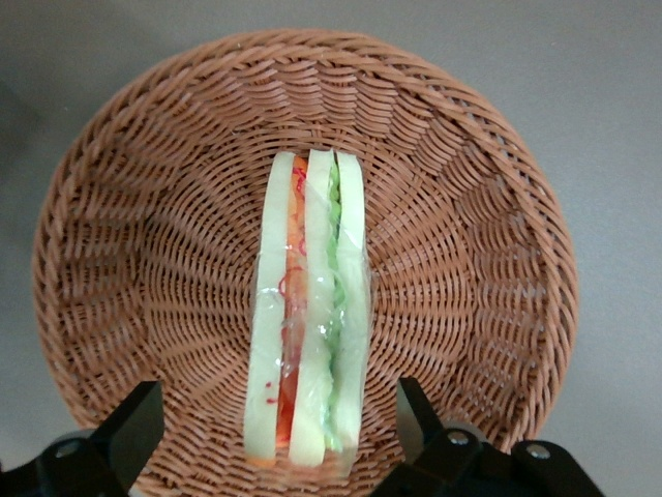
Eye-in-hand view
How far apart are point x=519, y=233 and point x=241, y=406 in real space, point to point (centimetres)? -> 21cm.
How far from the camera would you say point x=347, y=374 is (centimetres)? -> 16cm.
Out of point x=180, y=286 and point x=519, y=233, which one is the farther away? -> Point x=180, y=286.
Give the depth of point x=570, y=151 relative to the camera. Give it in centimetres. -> 24cm.
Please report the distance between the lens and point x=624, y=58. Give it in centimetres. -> 23cm.
